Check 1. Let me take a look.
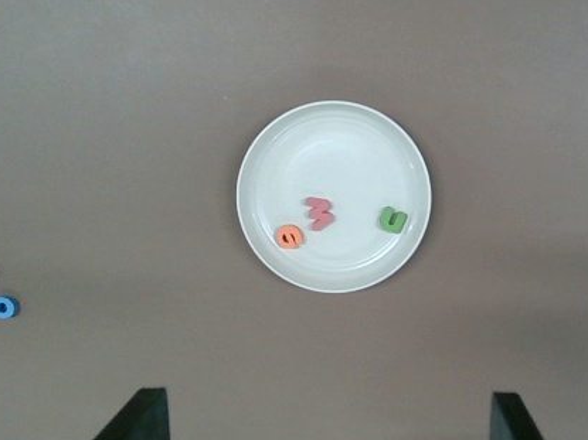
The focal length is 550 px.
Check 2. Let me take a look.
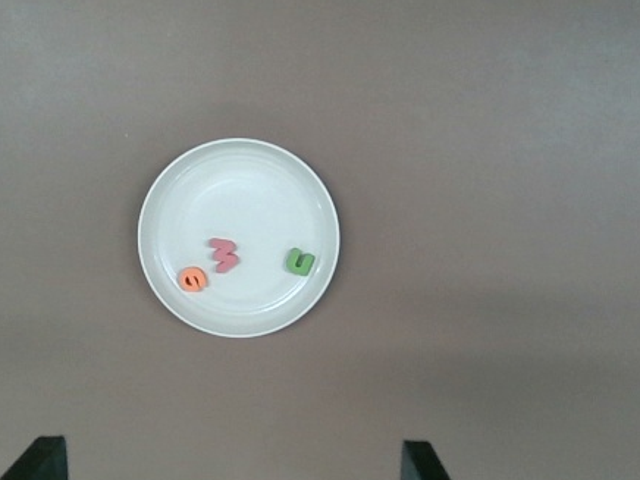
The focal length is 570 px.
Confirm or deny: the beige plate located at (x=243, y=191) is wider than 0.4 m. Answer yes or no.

no

